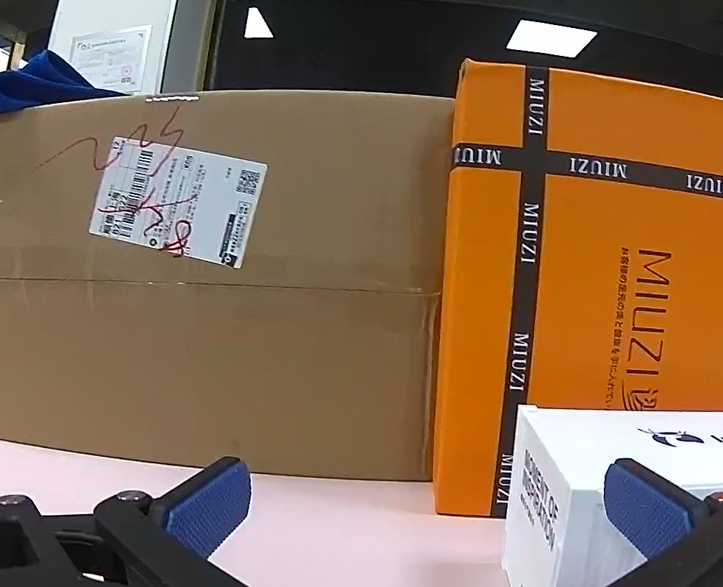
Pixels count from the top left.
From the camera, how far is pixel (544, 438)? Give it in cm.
about 21.6 cm

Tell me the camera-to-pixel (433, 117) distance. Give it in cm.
about 37.3 cm

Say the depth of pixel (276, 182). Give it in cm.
about 38.1 cm

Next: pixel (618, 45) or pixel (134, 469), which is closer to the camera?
pixel (134, 469)

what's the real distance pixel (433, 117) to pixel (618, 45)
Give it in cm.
about 406.4 cm

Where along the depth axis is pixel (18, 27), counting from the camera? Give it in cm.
about 239.3 cm

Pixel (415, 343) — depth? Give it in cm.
about 38.2 cm

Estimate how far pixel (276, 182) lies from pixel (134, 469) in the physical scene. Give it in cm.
about 24.5 cm

